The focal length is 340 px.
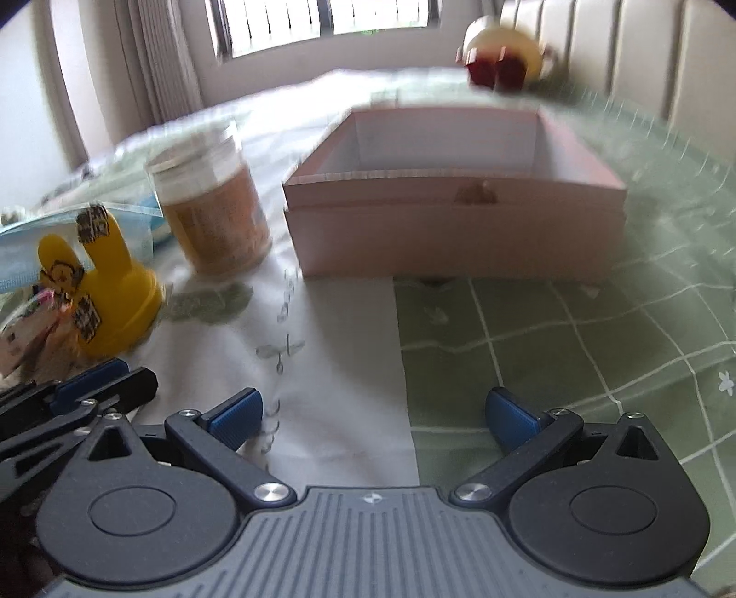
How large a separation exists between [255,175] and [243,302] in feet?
0.737

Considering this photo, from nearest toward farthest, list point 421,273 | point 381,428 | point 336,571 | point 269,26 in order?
point 336,571, point 381,428, point 421,273, point 269,26

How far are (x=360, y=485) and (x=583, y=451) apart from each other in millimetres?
82

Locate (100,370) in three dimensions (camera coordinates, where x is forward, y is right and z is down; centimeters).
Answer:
(14.7, -15.6, 3.3)

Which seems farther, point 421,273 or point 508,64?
point 508,64

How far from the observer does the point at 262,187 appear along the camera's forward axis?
331mm

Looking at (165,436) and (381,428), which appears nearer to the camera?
(165,436)

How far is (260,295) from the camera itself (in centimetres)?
21.0

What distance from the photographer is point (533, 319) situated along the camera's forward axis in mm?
168

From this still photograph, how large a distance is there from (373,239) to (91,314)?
0.625 ft

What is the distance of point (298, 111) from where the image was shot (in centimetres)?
62.8

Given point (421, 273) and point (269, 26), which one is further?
point (269, 26)

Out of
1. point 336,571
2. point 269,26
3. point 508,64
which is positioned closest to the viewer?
point 336,571

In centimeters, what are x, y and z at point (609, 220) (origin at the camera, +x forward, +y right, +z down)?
(15.0, 12.8, -5.0)

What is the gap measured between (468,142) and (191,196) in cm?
25.3

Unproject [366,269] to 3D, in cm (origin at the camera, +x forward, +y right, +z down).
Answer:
(20.1, -0.5, -2.5)

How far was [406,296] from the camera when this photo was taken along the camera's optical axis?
193 mm

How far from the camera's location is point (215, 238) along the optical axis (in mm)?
214

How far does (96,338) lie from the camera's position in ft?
0.565

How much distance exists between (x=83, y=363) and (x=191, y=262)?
0.117 metres

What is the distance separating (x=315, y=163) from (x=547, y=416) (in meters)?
0.202

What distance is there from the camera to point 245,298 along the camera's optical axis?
210mm

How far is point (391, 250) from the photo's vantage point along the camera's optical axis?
189 mm
